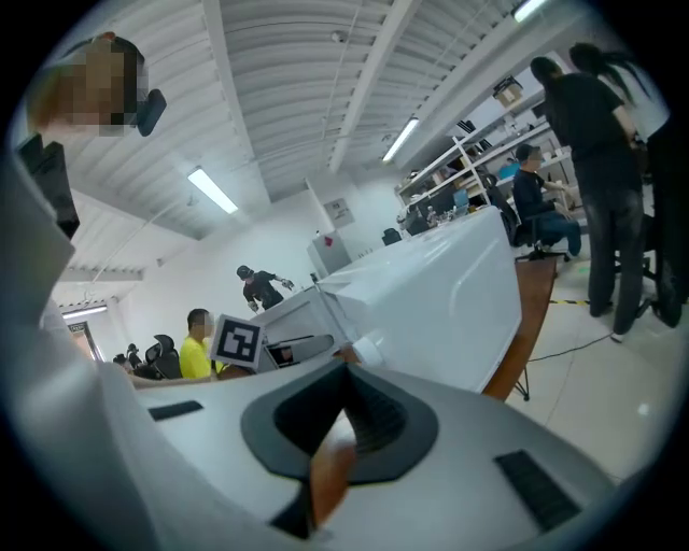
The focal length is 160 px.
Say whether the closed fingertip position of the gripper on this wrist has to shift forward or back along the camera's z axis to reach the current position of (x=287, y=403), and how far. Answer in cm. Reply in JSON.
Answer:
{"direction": "back", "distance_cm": 4.7}

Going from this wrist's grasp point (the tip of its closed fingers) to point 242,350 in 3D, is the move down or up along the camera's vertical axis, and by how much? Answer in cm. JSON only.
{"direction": "down", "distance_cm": 5.3}

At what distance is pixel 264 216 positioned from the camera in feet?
9.932

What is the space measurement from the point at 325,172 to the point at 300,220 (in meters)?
1.220

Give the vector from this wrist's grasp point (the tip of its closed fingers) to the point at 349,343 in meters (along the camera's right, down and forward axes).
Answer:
(0.023, 0.197, 0.444)

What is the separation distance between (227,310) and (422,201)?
454.1 cm

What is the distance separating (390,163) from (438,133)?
1.482 metres

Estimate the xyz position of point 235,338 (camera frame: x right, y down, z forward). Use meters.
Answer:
(-0.152, 0.091, 0.193)

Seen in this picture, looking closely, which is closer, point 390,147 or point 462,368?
point 462,368

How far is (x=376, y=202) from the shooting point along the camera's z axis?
353.5 centimetres

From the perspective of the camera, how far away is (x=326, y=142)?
242.1 centimetres

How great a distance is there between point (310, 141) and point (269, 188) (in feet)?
4.314

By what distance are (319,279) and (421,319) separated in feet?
10.292

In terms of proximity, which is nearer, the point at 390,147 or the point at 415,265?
the point at 415,265

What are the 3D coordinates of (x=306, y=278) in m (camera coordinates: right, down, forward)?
(-0.762, 0.097, 3.163)

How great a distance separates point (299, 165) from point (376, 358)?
3.429m

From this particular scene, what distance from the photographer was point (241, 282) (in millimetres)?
2863

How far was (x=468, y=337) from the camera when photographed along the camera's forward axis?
0.158m

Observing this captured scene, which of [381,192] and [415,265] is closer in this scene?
[415,265]

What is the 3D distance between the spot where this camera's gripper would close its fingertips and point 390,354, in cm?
5.4

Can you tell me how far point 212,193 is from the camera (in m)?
1.605

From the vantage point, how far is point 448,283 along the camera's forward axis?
0.147m

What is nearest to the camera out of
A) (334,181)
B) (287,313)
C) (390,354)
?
(390,354)

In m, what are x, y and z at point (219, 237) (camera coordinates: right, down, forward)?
(-2.544, -0.730, 2.784)

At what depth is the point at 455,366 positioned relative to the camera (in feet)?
0.491

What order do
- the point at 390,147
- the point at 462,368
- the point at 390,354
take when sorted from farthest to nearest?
the point at 390,147 > the point at 462,368 > the point at 390,354

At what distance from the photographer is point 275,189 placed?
3034 millimetres
